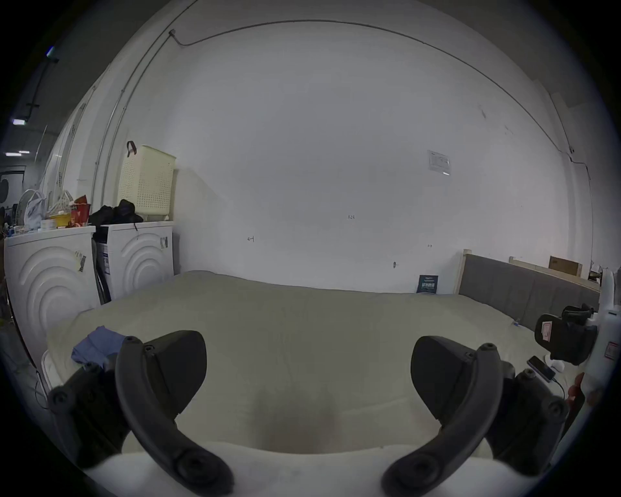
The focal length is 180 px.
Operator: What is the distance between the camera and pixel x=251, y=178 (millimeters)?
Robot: Approx. 1135 millimeters
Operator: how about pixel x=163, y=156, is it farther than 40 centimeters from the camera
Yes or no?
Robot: Yes
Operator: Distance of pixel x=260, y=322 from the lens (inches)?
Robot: Approx. 25.6 inches
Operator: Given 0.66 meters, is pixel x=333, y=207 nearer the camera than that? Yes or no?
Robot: No
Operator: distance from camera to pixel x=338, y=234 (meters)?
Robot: Approx. 1.157 meters
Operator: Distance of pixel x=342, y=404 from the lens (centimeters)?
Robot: Approx. 31.0 centimeters
